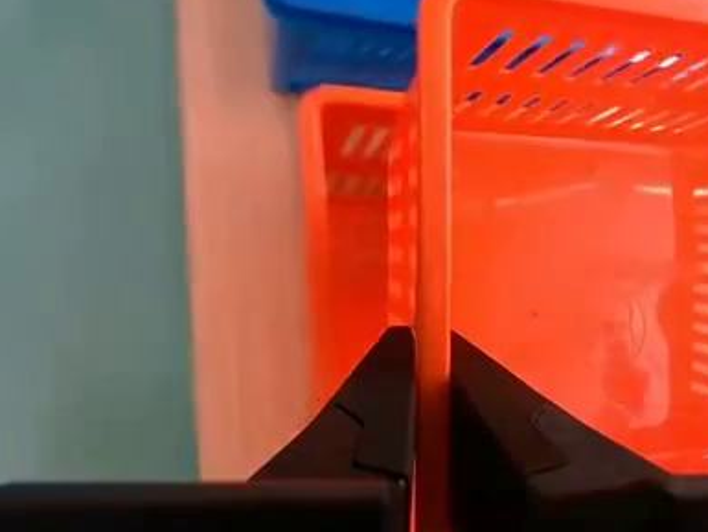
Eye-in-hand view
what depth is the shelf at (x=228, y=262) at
The shelf at (x=228, y=262) sits about 0.192 metres away.
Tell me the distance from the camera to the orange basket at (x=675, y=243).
Around 0.183 metres.
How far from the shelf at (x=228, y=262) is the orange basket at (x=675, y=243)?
approx 0.140 metres
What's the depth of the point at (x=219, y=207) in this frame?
It's 0.196 metres away.
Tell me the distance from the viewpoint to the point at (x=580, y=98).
0.144 metres, roughly.
